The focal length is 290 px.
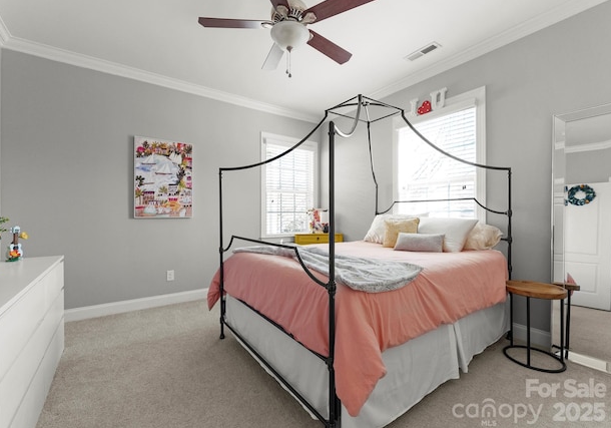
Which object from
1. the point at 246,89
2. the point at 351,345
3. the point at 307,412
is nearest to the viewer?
the point at 351,345

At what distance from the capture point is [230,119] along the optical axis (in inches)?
163

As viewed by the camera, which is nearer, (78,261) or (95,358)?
(95,358)

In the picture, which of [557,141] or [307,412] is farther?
[557,141]

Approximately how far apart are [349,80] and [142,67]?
7.87 feet

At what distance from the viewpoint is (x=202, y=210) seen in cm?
392

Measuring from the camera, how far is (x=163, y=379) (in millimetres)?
2025

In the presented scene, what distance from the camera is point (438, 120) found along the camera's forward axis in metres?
3.35

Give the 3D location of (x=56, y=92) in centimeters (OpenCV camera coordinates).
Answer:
(-254, -124, 303)

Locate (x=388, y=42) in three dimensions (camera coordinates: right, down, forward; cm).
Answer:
(79, -165, 282)

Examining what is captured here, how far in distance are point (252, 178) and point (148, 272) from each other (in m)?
1.82

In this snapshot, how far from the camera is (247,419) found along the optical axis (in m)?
1.62

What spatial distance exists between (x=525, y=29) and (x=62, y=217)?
15.7 feet

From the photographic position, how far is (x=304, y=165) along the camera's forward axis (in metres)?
4.91

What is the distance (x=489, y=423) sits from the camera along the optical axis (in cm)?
157

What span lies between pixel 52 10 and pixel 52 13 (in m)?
0.05

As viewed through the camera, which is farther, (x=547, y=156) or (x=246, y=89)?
(x=246, y=89)

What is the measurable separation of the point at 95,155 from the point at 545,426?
431 centimetres

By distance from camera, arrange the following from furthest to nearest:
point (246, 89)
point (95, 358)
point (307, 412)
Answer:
point (246, 89) → point (95, 358) → point (307, 412)

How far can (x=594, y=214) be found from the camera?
2193 millimetres

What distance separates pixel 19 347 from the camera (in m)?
1.32

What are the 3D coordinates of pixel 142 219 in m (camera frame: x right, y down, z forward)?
(-1.93, 0.06, 3.50)

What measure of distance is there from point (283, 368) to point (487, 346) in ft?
5.68
